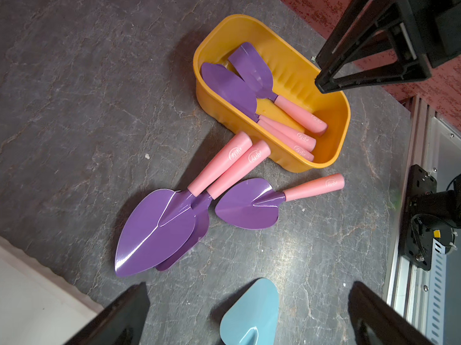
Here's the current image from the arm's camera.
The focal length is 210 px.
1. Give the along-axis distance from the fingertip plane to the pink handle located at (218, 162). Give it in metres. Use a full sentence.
Depth-wise, along the approach, the pink handle located at (218, 162) lies in front of the fingers by 0.187 metres.
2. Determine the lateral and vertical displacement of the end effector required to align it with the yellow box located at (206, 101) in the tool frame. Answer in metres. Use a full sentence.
The in-plane displacement from the gripper axis to the yellow box located at (206, 101) amounts to 0.056 metres left and 0.044 metres up.
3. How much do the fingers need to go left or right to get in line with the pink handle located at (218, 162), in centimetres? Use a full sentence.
The side offset from the fingertips to the pink handle located at (218, 162) works out to 3.6 centimetres left.
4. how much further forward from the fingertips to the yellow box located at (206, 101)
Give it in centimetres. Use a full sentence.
The along-axis distance from the fingertips to the yellow box located at (206, 101) works out to 24.3 centimetres.
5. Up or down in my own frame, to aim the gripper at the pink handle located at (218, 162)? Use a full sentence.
In the end effector's frame, pointing straight at the pink handle located at (218, 162) requires the gripper to move down.
